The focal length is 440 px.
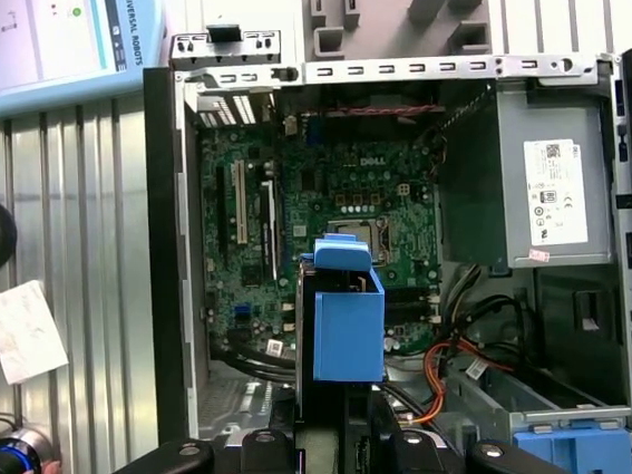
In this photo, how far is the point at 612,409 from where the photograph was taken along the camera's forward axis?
1.057ft

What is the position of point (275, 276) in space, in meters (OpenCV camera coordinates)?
(-0.036, 0.035, 0.393)

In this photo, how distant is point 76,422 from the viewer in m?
0.467

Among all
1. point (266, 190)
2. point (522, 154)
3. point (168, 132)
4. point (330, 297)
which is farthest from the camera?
point (266, 190)

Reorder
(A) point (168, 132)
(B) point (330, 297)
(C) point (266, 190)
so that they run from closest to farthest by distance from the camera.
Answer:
1. (B) point (330, 297)
2. (A) point (168, 132)
3. (C) point (266, 190)

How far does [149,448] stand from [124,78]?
390mm

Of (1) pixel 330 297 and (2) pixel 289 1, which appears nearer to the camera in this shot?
(1) pixel 330 297

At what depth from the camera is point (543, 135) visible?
0.331m

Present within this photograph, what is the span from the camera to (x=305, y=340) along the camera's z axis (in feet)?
0.428

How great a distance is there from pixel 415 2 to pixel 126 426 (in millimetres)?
544

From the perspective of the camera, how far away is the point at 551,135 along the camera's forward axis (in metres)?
0.331

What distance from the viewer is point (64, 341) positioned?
1.529 feet

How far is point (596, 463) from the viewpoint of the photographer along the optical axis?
0.315 meters

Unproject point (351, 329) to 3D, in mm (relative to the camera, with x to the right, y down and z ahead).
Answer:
(10, 25, 121)

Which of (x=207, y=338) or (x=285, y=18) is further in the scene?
(x=285, y=18)

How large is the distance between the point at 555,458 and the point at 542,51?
41.7cm

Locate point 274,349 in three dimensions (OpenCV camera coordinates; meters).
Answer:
(-0.037, 0.099, 0.390)

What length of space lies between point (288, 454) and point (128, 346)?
420 millimetres

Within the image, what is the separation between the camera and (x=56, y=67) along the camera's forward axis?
1.462ft

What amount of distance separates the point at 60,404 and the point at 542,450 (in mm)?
462

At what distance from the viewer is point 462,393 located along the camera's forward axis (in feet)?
1.364

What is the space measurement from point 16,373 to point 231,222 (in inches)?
11.22

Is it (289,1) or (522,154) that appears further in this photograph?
(289,1)
